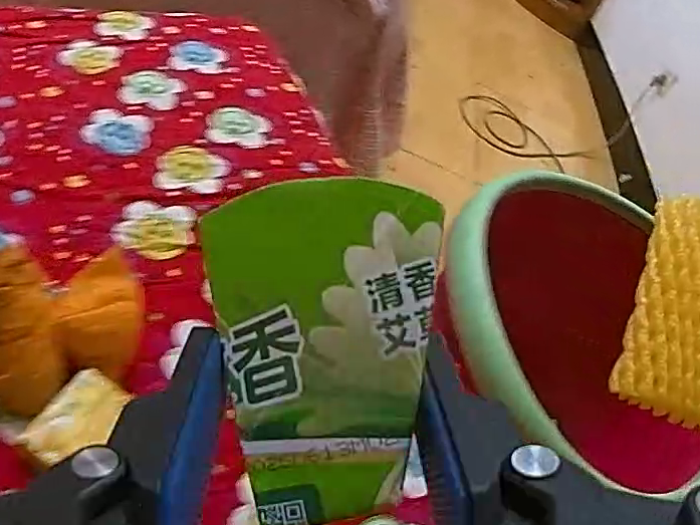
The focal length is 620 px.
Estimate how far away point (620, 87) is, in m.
1.91
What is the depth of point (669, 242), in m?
0.19
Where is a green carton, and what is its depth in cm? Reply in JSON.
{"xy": [322, 274], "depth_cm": 10.7}
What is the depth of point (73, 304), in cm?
21.3
